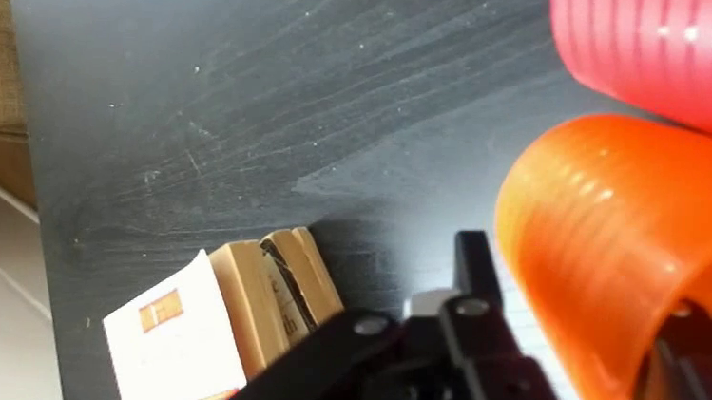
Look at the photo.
The bench at pixel (x=282, y=76) closer than 200 mm to the lens? Reply YES or NO. -> NO
Please estimate how far the orange cup at pixel (x=615, y=219) lies from point (x=701, y=23). Give it in mm. Use a full sentence. -> The estimated distance from point (x=701, y=23) to the orange cup at pixel (x=615, y=219) is 44 mm.
Which is the more faraway one, point (x=496, y=368) or the orange cup at pixel (x=615, y=219)? Use a full sentence. -> As for point (x=496, y=368) and the orange cup at pixel (x=615, y=219), the farther away is the orange cup at pixel (x=615, y=219).
Please determine how far apart point (x=666, y=24) and the bench at pixel (x=282, y=76) are. Give it in mm. Use a full sentence. -> Going straight from point (x=666, y=24) to the bench at pixel (x=282, y=76) covers 206 mm.
